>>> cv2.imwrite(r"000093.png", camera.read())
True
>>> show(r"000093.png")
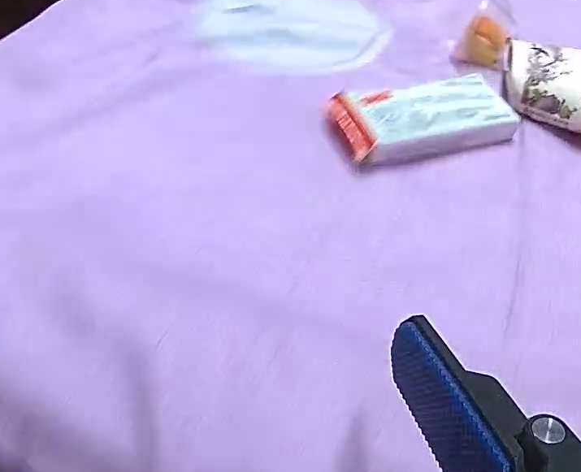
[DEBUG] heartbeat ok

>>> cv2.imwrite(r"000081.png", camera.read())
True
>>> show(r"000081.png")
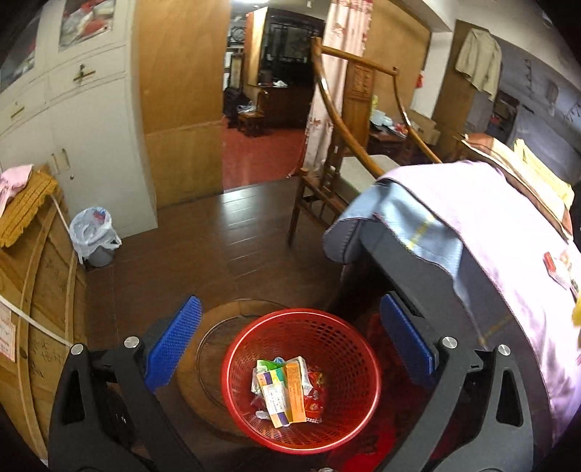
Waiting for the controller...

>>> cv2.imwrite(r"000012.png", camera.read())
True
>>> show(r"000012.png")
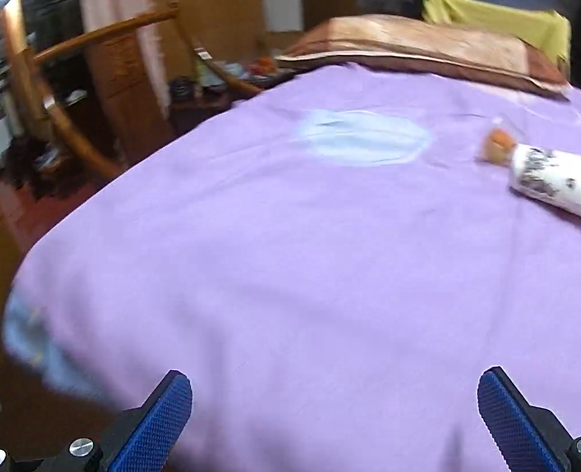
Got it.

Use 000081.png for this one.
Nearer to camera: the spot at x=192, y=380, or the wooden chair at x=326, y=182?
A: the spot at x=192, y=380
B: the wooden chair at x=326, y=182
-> A: the spot at x=192, y=380
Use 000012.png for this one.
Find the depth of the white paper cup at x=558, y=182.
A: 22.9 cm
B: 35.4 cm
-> A: 22.9 cm
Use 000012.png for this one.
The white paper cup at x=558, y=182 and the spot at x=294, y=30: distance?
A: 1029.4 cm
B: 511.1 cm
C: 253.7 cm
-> C: 253.7 cm
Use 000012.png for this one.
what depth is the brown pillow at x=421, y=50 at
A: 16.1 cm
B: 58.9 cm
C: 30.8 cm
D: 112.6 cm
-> B: 58.9 cm
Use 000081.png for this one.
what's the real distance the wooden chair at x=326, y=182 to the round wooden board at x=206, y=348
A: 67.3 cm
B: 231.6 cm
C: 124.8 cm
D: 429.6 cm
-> A: 67.3 cm
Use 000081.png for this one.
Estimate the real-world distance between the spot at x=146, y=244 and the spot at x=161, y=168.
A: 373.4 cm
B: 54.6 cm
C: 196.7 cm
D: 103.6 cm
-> B: 54.6 cm
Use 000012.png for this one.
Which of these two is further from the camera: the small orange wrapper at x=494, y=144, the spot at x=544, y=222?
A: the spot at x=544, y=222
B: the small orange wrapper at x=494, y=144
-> B: the small orange wrapper at x=494, y=144
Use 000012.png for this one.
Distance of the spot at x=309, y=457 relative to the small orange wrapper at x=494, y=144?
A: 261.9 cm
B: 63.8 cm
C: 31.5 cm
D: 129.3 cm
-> C: 31.5 cm
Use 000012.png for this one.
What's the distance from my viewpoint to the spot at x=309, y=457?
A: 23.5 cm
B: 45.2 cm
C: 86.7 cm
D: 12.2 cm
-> D: 12.2 cm
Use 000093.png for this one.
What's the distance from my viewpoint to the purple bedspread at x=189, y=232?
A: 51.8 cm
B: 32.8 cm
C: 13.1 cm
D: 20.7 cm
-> D: 20.7 cm
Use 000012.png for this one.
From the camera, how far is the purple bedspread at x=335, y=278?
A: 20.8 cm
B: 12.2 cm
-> A: 20.8 cm
